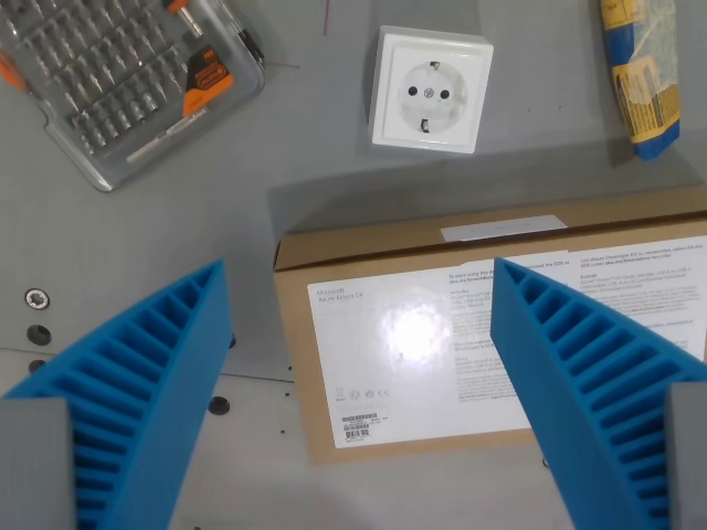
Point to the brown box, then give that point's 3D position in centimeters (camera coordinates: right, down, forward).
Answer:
(470, 337), at (7.3, 4.2, 43.1)

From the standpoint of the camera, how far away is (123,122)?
1.361 feet

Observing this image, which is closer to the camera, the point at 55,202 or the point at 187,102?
the point at 187,102

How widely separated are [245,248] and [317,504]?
242mm

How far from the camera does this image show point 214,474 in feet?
1.83

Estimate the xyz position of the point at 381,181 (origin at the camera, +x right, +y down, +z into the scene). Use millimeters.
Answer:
(16, -61, 452)

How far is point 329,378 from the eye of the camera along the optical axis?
0.44 metres

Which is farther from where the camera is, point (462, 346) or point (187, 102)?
point (462, 346)

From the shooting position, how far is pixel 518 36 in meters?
0.41

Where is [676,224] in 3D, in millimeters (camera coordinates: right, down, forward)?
(189, -28, 399)

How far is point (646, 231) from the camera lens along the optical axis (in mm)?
401

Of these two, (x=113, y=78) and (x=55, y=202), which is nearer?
(x=113, y=78)

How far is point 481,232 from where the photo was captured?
1.364 ft

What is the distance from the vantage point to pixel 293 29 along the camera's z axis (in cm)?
41.0

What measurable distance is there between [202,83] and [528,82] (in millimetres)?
202

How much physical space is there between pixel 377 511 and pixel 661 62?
1.345ft

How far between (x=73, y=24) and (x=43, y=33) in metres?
0.02

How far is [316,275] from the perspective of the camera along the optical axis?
0.41 m

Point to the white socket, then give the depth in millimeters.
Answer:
[430, 91], 394 millimeters
